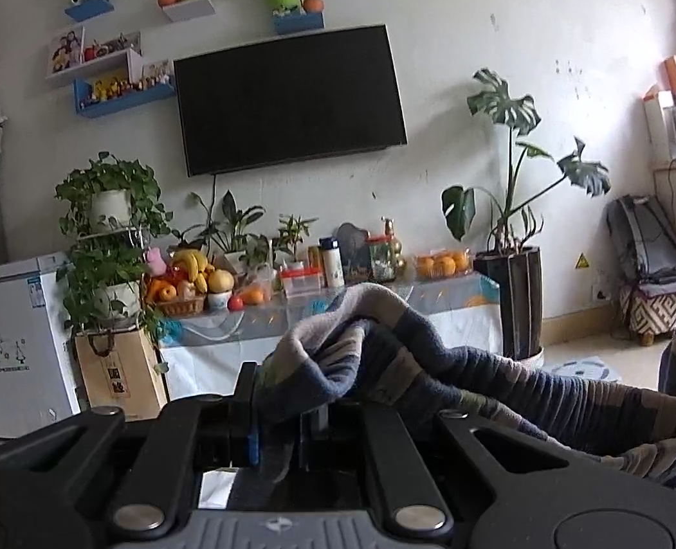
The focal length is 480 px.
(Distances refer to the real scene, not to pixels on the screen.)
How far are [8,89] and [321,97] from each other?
1591mm

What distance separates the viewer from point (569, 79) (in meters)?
1.876

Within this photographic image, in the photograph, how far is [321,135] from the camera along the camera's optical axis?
185.6cm

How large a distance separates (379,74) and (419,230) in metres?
0.656

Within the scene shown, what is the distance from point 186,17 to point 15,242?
4.474ft

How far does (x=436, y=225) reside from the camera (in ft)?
6.409

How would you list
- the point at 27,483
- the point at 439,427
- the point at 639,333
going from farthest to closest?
the point at 639,333, the point at 439,427, the point at 27,483

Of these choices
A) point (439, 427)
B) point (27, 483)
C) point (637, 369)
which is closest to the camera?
point (27, 483)

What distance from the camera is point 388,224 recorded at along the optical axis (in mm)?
1906

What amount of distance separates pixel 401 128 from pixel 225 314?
39.36 inches

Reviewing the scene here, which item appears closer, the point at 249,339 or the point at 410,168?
the point at 249,339

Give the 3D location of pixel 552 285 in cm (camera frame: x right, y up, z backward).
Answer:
(95.8, -5.0, -198.2)

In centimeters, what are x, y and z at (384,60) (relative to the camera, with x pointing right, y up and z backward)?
(20.7, 86.5, -181.5)

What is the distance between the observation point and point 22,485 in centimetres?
5.6

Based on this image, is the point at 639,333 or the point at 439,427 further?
the point at 639,333

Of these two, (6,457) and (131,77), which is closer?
(6,457)

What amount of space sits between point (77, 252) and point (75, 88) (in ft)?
2.572

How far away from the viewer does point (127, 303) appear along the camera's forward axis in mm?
1605

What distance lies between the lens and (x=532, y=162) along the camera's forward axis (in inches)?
74.38

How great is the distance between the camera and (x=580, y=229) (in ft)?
6.387

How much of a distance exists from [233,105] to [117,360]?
43.37 inches

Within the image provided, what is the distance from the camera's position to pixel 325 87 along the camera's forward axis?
1829mm

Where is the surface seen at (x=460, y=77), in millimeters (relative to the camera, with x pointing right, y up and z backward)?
(538, 827, -1876)
